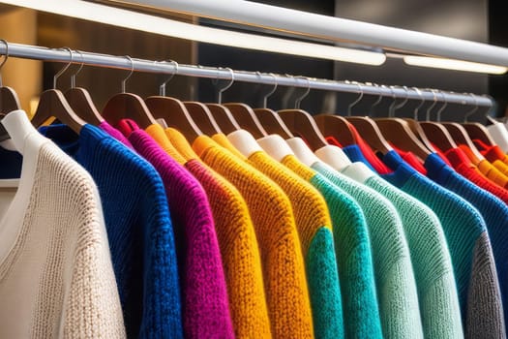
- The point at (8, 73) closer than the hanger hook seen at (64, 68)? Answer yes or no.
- No.
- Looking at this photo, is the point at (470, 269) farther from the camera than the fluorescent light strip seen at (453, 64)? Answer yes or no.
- No.
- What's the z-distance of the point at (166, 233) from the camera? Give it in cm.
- The point at (166, 233) sits about 171.4 cm away.
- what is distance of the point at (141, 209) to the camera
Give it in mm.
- I'd estimate 1778 mm.
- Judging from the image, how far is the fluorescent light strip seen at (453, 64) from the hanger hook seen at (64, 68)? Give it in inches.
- They're about 34.2 in apart.
